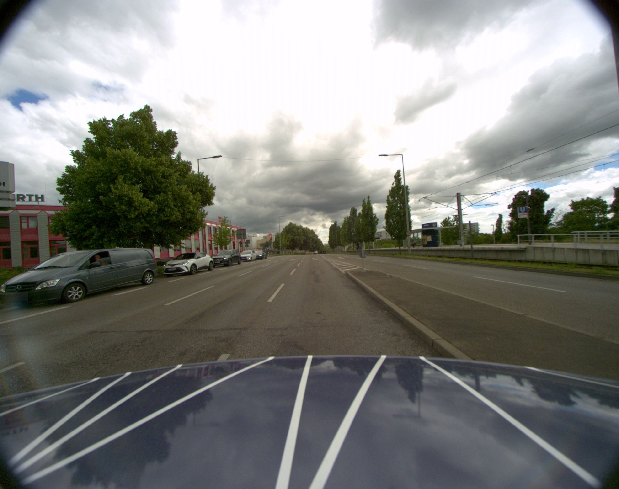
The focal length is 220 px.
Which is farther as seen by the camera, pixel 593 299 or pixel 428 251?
pixel 428 251

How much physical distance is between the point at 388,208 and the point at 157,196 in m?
23.6

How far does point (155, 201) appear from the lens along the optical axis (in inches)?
545

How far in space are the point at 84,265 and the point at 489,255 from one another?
90.3 feet

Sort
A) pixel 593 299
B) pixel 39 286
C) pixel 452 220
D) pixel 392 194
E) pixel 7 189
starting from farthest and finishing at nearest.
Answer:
pixel 452 220 > pixel 392 194 > pixel 7 189 > pixel 39 286 > pixel 593 299

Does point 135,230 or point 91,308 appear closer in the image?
point 91,308

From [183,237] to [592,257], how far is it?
1133 inches

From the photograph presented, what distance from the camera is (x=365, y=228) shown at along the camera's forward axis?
1442 inches

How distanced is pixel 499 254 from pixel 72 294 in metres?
27.3

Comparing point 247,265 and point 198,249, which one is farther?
point 198,249

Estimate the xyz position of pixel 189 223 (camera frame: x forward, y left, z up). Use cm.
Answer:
(1626, 905, 172)

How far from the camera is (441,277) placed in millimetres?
10127

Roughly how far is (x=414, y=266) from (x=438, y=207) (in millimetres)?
14672

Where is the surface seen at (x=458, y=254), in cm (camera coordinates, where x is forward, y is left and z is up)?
(2394, -1633, -85)

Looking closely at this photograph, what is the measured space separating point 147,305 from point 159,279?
821 centimetres

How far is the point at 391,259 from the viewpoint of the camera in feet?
71.2

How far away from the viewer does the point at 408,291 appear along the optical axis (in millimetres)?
6862

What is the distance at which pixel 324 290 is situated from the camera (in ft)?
26.4

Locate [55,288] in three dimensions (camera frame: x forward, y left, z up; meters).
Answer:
(6.86, 8.07, -1.32)

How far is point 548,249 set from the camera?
15300 mm

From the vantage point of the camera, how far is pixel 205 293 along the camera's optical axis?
8.33 m

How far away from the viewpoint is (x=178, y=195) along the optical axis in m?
14.7

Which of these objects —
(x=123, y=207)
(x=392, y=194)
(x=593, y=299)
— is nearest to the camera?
(x=593, y=299)
